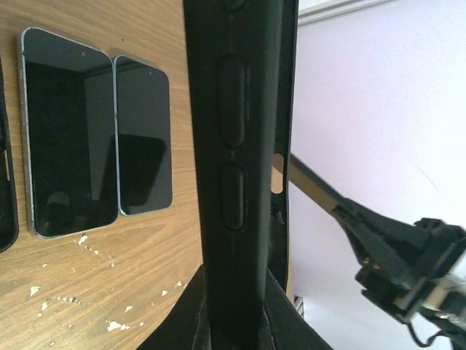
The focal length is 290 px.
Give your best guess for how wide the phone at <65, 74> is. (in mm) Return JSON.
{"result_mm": 71}
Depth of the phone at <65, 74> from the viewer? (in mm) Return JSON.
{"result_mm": 210}
